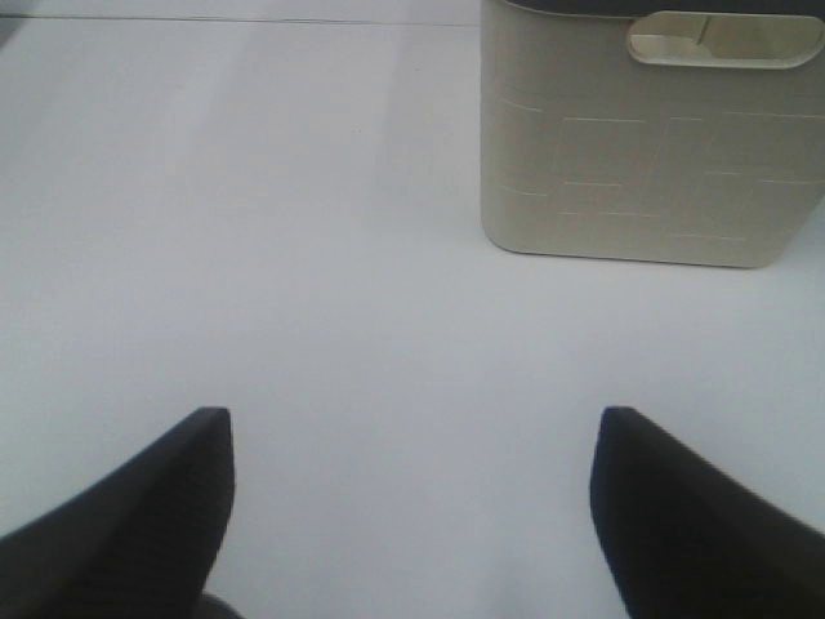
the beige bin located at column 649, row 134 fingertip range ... 12.4 inches.
